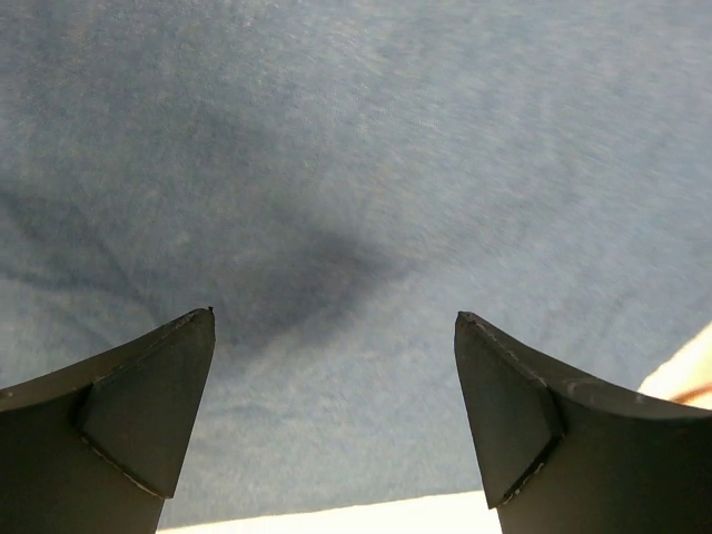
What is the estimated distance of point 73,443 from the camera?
2.98 inches

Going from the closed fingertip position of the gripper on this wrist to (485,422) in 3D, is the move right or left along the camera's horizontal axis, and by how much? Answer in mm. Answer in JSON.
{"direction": "right", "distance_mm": 42}

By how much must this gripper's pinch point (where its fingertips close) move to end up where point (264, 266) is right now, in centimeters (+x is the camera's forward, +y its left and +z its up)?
(3.3, 2.9, 1.9)

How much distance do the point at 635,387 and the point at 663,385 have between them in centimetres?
5.4

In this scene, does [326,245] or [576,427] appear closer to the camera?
[576,427]

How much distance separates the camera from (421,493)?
34.2 cm

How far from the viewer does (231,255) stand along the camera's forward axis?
175 millimetres

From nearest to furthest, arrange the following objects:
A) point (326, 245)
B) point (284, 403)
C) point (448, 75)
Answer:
point (448, 75) → point (326, 245) → point (284, 403)

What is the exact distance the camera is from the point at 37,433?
6.7 centimetres

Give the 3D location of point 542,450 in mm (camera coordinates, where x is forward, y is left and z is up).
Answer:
(80, -36, -33)

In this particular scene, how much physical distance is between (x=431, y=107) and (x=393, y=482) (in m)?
0.262

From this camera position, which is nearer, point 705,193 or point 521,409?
point 521,409

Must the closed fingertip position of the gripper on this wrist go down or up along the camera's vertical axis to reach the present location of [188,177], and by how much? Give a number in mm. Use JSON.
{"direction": "up", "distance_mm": 50}

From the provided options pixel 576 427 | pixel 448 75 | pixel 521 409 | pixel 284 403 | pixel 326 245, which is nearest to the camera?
pixel 576 427

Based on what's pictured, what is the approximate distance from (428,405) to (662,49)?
0.224 m

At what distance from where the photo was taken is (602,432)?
61 millimetres

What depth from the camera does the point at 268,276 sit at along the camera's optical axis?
0.609 ft

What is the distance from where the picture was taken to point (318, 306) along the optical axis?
0.204 meters

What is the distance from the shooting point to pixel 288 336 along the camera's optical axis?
0.207m

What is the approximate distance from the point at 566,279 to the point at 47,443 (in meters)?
0.264

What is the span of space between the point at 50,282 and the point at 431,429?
0.241 metres

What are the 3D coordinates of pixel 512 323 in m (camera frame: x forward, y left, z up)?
(0.265, -0.100, -0.032)

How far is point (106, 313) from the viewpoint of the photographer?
169 millimetres

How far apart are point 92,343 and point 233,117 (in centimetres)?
10.6

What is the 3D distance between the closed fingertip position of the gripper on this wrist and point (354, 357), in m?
0.088

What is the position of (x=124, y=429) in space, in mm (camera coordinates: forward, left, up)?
(92, 48, -34)

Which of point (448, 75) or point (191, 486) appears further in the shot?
point (191, 486)
